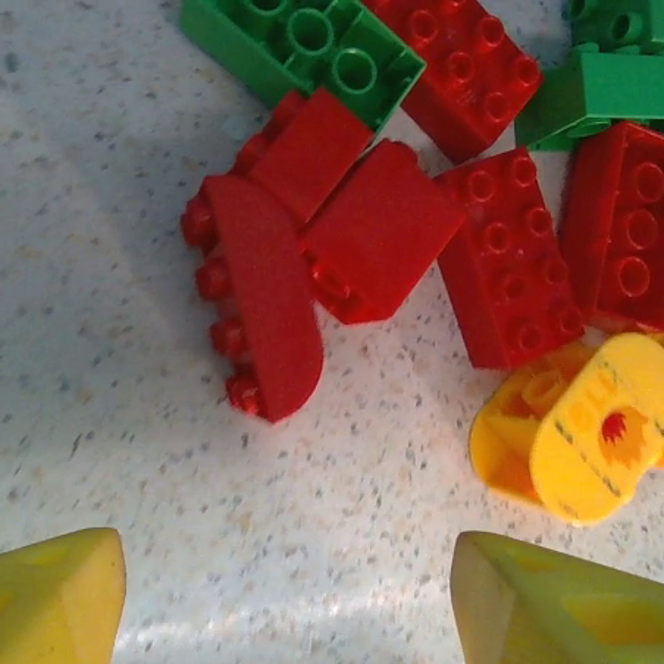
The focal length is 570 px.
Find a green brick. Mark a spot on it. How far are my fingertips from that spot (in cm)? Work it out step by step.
Where the fingertips would meet: pixel (286, 561), depth ≈ 9.3 cm
Green brick: pixel (281, 44), depth ≈ 15.8 cm
Forward = object depth − fingertip depth = 15.8 − 9.3 = 6.5 cm
Right of the fingertips ≈ -0.1 cm
Down from the fingertips ≈ -12.0 cm
Straight-line distance = √(forward² + right² + down²) = √(6.5² + (-0.1)² + (-12.0)²) = 13.6 cm
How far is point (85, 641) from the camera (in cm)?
7.7
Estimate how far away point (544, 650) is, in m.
0.062
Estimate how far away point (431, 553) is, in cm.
18.9
